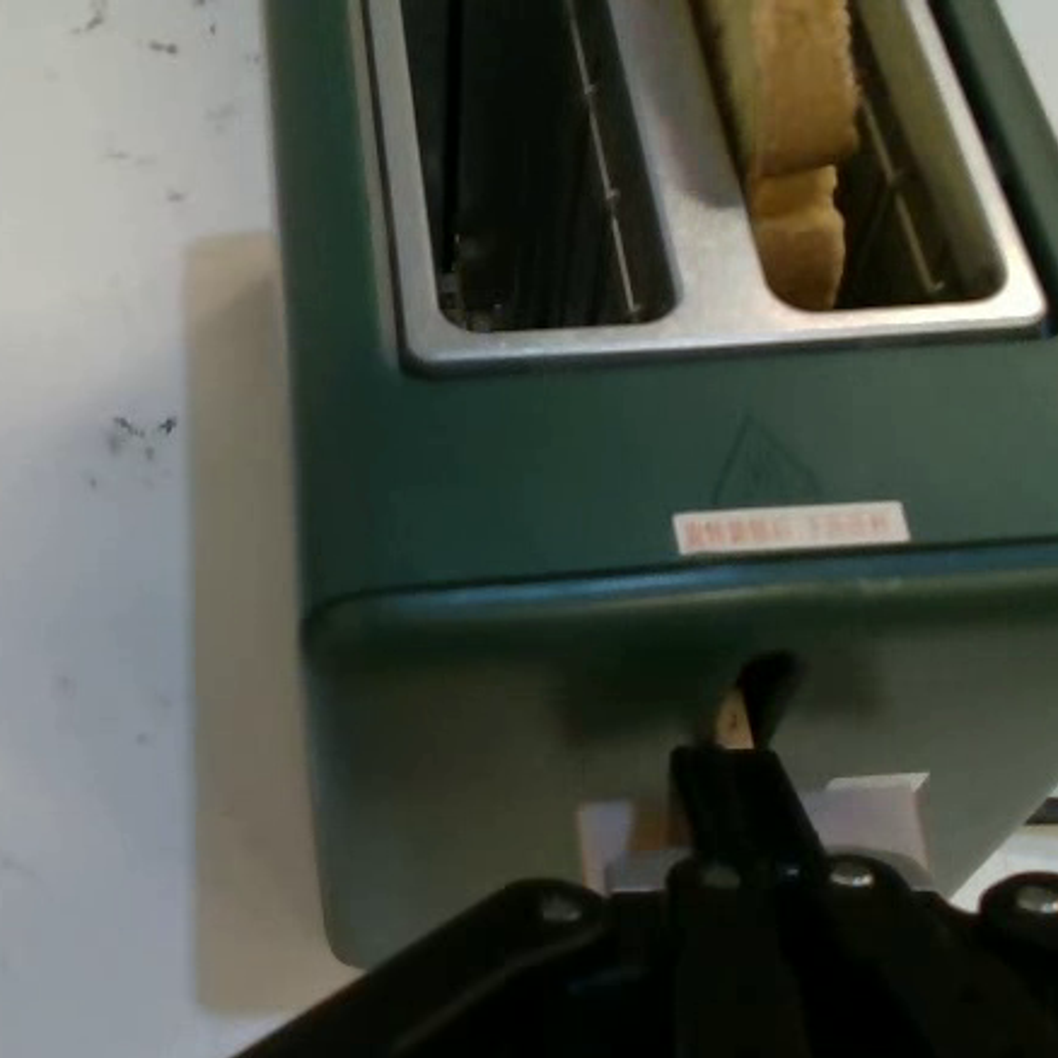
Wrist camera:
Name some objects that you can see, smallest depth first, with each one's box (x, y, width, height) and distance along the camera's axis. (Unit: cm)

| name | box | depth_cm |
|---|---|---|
| bread slice | [698, 0, 160, 179] | 20.8 |
| bread slice | [749, 167, 96, 145] | 22.0 |

